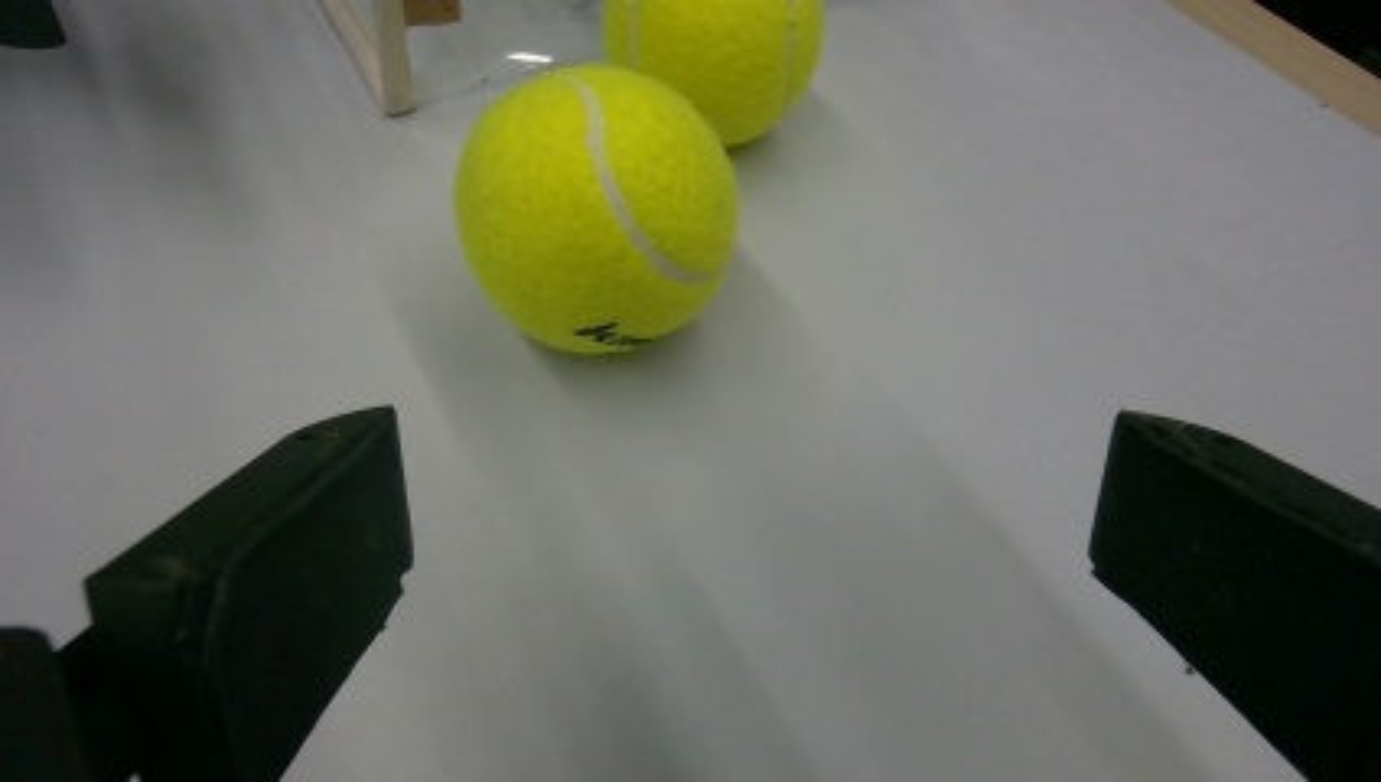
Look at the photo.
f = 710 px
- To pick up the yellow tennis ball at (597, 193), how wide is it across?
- 0.060 metres
